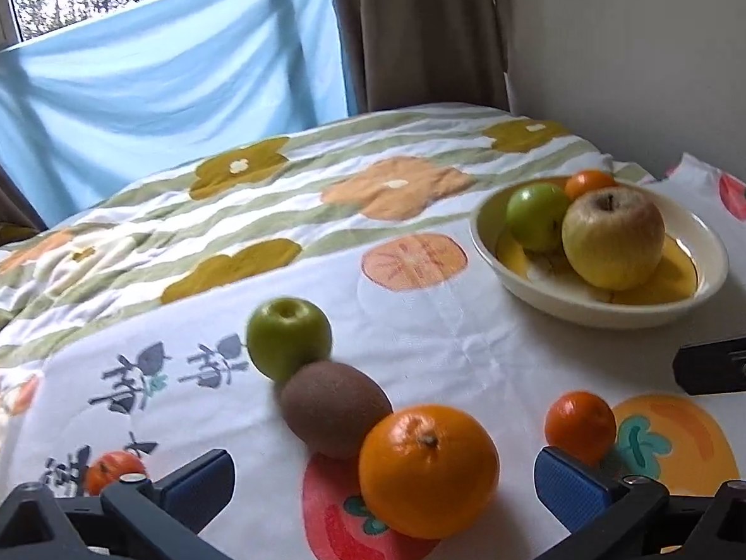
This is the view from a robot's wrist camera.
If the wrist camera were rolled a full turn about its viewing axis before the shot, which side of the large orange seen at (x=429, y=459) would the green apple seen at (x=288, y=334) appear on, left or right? left
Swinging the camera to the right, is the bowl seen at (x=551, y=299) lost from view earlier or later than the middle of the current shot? later
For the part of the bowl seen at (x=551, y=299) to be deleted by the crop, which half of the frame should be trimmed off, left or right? right
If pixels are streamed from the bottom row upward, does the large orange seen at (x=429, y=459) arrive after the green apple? no
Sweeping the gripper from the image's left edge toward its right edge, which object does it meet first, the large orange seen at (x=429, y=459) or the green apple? the green apple
